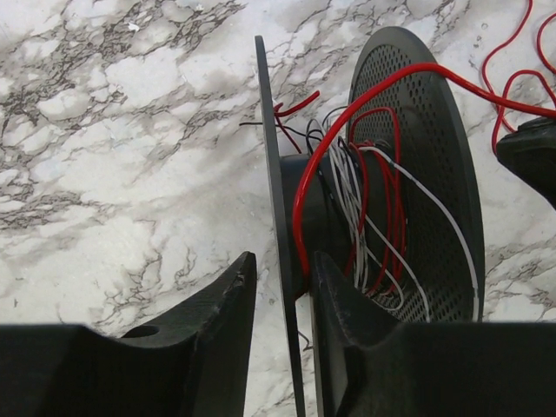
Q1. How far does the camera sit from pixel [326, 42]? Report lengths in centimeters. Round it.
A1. 31 cm

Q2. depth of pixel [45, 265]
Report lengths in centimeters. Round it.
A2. 31 cm

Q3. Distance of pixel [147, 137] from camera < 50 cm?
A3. Yep

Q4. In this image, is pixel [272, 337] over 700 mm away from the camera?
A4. Nope

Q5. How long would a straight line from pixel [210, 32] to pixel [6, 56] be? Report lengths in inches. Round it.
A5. 6 in

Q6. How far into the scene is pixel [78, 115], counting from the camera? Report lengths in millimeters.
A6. 313 mm

